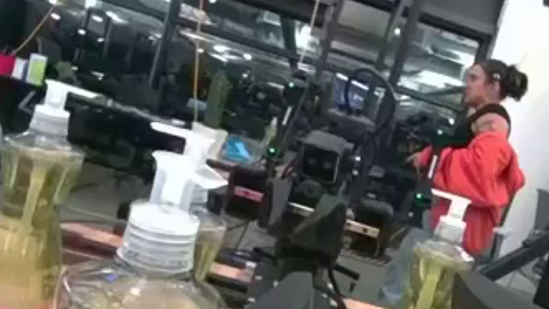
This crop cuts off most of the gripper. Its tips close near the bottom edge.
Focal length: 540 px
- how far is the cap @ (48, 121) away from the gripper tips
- 42.1 cm
